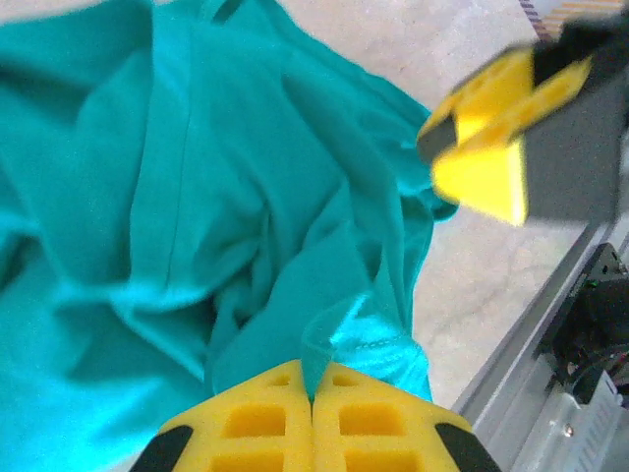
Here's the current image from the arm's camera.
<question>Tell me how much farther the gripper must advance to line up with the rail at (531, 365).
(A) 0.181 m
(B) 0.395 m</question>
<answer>A</answer>
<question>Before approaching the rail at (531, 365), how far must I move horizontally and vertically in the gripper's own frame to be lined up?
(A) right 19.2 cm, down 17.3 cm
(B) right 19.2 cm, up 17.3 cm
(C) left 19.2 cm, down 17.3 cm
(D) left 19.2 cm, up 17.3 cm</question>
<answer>A</answer>
